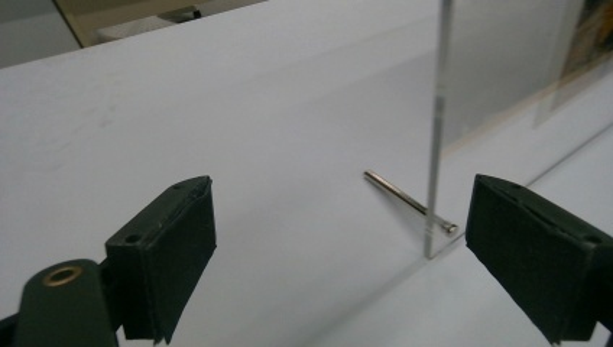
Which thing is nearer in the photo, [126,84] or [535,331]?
[535,331]

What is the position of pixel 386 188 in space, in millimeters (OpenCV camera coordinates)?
(52, 10, 204)

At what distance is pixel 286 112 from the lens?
270mm

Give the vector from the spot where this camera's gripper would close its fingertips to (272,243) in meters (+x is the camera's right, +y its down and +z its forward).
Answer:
(-0.029, 0.033, 0.069)

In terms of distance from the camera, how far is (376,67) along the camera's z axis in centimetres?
31.3

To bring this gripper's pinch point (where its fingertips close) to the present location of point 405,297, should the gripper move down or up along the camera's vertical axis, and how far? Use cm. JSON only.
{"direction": "down", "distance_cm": 5.4}

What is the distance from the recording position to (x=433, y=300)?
155mm

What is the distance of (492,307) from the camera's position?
0.494 feet

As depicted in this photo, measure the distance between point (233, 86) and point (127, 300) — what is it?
0.871 feet

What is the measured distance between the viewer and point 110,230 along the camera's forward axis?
7.64 inches

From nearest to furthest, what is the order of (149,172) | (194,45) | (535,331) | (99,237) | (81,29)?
(535,331), (99,237), (149,172), (194,45), (81,29)

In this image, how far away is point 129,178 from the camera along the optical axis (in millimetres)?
226

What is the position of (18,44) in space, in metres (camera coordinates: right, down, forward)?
(-0.944, -0.424, 1.022)

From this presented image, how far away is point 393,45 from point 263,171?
0.223m

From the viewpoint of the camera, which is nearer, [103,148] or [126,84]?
[103,148]

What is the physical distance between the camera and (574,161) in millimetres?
213

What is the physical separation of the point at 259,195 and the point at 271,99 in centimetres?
11.2

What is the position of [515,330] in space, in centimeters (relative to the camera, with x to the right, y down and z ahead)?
(9.6, 7.2, 14.3)

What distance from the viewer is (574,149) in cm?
22.4

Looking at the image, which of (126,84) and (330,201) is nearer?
(330,201)

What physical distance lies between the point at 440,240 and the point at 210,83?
0.251m

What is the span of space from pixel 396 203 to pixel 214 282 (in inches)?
4.60

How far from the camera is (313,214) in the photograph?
194mm

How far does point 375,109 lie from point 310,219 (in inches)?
4.83

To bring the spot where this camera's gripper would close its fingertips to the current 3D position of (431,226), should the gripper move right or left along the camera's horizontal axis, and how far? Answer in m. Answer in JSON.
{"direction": "right", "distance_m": 0.063}

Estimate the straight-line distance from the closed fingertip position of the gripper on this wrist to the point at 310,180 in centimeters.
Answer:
10.1

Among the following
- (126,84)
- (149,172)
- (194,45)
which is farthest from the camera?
(194,45)
